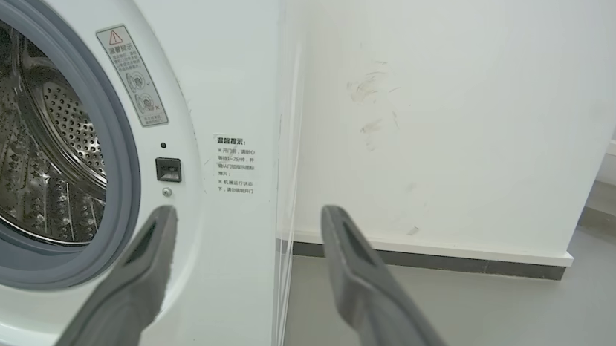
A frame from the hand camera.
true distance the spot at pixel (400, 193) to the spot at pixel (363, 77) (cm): 29.7
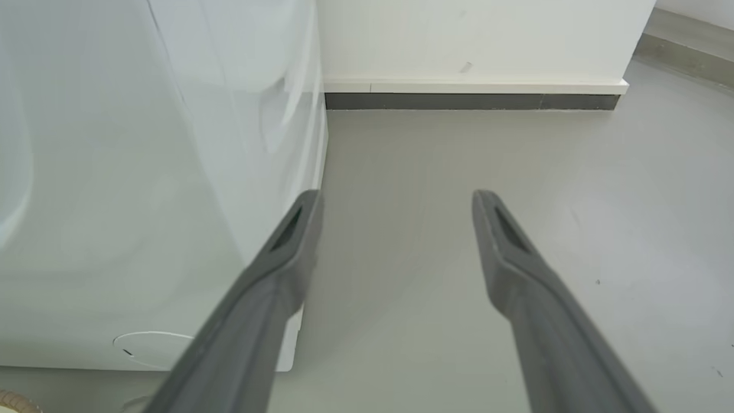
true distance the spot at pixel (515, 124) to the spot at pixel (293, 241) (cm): 84.1
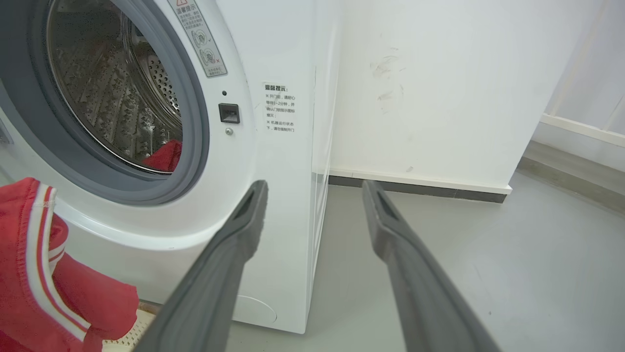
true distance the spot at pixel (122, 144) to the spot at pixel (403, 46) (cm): 82.3
